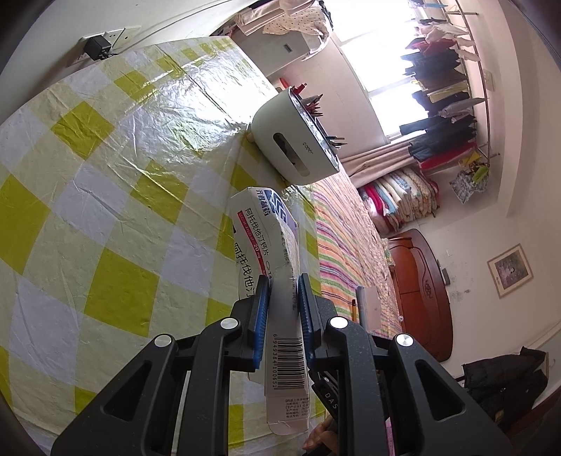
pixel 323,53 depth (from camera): 177.9 centimetres
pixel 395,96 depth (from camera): 214.8 centimetres
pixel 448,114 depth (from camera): 146.1 centimetres
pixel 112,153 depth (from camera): 15.1 centimetres
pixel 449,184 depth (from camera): 251.9 centimetres
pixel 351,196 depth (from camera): 125.3 centimetres
